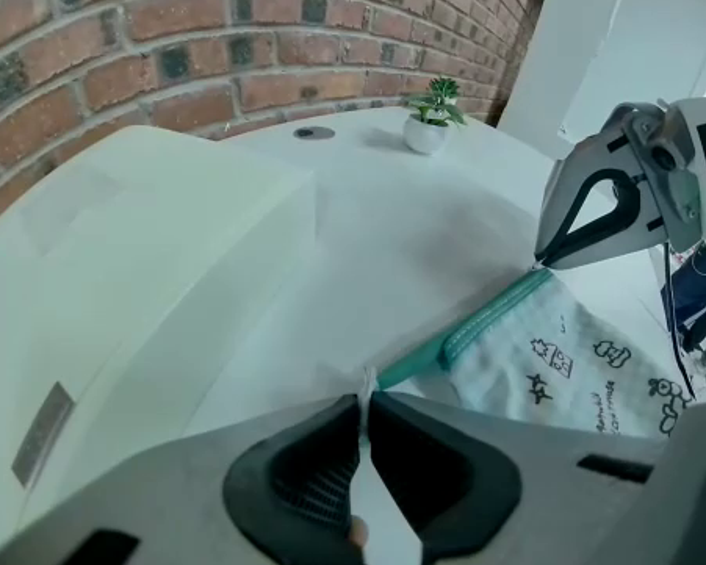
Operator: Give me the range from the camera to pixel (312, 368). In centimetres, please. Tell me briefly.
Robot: The range from the camera to pixel (312, 368) is 12 centimetres.
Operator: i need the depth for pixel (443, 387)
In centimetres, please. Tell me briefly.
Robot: Pixel (443, 387) sits 11 centimetres from the camera.
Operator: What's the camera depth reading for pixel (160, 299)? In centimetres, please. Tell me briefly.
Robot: Relative to the camera, pixel (160, 299) sits at a depth of 7 centimetres.
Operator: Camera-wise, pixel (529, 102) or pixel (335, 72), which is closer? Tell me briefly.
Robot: From the camera's viewpoint, the closer of pixel (529, 102) and pixel (335, 72) is pixel (335, 72).
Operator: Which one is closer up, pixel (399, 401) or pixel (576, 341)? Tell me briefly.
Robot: Of the two, pixel (399, 401) and pixel (576, 341), the one nearest the camera is pixel (399, 401).
